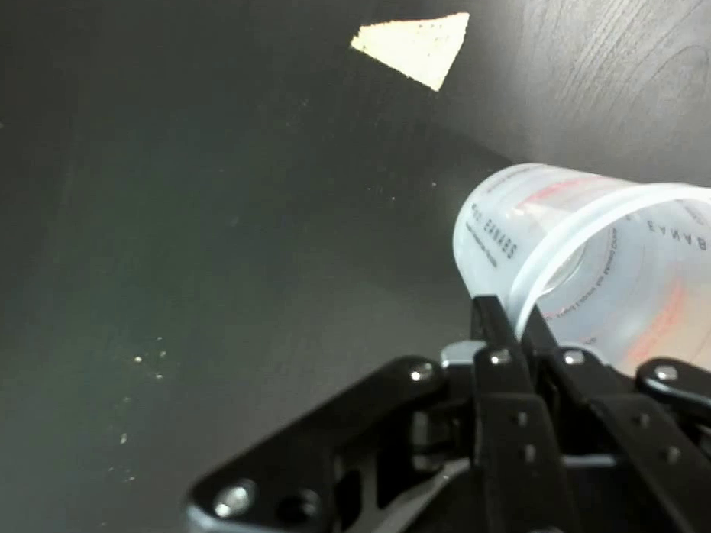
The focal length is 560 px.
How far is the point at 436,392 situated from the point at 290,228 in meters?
0.216

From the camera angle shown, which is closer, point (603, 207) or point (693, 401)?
point (693, 401)

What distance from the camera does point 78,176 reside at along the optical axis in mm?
317

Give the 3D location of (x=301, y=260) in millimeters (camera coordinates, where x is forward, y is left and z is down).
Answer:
(327, 31, -3)

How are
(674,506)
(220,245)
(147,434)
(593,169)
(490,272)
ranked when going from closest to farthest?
(674,506), (490,272), (593,169), (220,245), (147,434)

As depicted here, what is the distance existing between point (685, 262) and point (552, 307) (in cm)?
7.3

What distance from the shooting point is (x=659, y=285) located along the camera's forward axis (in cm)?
21.6

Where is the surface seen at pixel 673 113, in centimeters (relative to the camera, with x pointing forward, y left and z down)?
(28.2, -16.7, -8.0)

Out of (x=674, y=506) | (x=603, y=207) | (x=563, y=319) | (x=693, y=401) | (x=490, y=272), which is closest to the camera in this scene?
(x=674, y=506)

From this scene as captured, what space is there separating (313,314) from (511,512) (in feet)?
0.889

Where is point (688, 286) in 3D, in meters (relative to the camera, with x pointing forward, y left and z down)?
(0.199, -0.123, 0.008)

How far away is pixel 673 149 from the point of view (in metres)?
0.289

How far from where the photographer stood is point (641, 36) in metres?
0.270

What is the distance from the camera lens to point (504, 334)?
0.138 m

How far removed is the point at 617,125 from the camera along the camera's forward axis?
0.287 metres

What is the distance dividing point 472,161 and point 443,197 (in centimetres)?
2.5

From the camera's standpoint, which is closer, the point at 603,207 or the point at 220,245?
the point at 603,207

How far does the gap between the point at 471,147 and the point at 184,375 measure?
224 mm

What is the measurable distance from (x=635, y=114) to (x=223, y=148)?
218mm

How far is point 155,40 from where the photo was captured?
288 mm

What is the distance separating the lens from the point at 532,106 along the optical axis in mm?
286

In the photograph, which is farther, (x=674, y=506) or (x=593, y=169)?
(x=593, y=169)

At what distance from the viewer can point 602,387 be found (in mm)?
111
